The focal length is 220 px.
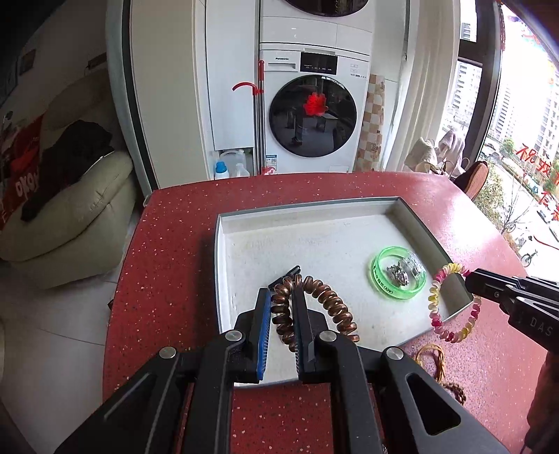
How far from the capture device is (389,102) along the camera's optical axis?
1.111 metres

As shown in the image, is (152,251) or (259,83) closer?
(152,251)

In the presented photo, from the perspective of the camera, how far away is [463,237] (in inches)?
12.19

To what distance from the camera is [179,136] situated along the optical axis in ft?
2.439

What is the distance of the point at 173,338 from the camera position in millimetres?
194

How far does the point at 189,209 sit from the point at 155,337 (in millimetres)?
221

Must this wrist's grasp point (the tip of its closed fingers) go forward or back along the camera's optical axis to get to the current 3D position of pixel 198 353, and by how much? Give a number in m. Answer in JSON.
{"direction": "back", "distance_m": 0.058}

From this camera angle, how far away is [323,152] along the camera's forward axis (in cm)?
119.8

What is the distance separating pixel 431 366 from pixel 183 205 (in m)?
0.438

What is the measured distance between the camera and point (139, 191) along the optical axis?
37.26 inches

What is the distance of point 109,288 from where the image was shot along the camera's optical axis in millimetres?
782

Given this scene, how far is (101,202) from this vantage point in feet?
1.757

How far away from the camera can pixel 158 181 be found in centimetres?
87.1

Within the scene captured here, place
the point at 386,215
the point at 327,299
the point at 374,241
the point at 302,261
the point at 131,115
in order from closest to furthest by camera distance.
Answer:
the point at 327,299, the point at 302,261, the point at 374,241, the point at 386,215, the point at 131,115

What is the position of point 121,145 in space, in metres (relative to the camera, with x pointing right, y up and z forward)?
(-0.851, 0.496, 0.829)

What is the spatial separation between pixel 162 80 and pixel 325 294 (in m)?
0.899

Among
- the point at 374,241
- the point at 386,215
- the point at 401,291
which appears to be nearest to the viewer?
the point at 401,291

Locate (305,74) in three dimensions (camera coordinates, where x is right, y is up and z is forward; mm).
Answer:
(120, 825, 851)

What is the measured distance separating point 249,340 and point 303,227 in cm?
24.2

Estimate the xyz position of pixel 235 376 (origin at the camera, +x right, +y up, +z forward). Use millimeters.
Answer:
(-17, -49, 65)

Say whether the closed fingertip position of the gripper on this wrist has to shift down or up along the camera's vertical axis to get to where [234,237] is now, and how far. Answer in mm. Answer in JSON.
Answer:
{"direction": "up", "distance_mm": 37}

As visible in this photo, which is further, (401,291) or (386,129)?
(386,129)

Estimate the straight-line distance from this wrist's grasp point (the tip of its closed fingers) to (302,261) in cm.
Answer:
13.7

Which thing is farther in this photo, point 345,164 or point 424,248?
point 345,164

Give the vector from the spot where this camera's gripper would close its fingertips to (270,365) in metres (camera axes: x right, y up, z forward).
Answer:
(-0.011, -0.085, 0.048)

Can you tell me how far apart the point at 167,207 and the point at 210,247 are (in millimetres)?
140

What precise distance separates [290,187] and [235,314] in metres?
0.255
